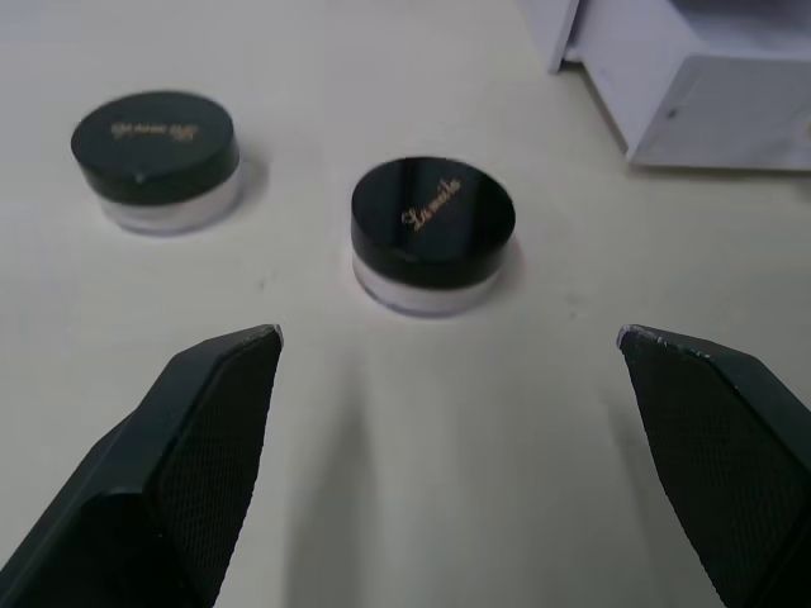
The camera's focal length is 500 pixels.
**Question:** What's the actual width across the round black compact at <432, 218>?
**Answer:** My estimate is 50mm.

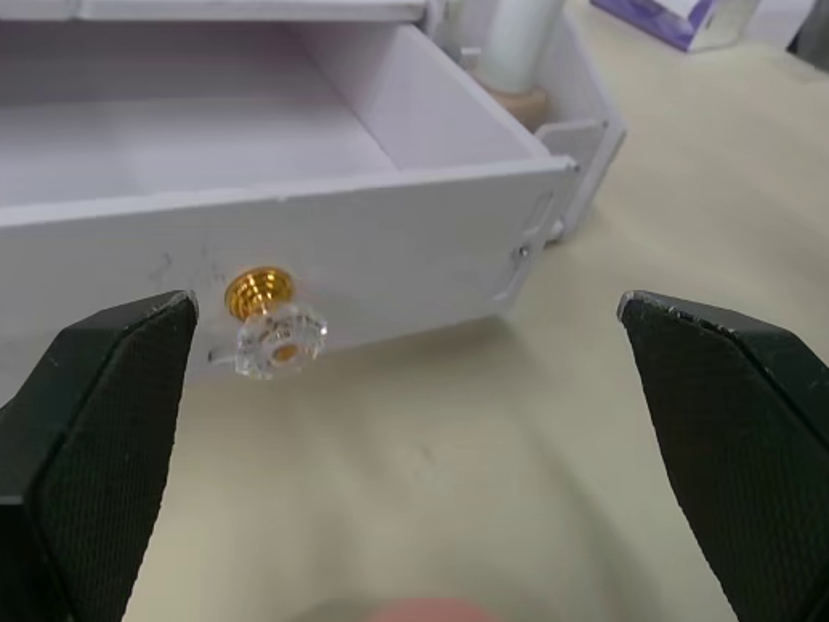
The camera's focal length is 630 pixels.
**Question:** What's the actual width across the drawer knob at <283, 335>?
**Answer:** My estimate is 15mm.

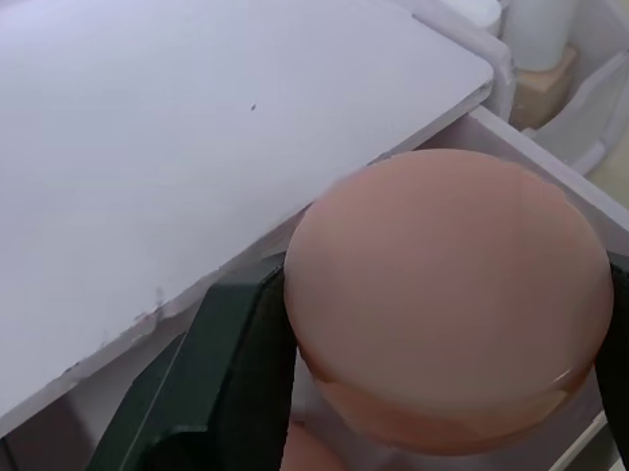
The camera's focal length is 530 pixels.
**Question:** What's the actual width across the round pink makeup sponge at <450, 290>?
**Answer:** My estimate is 54mm.

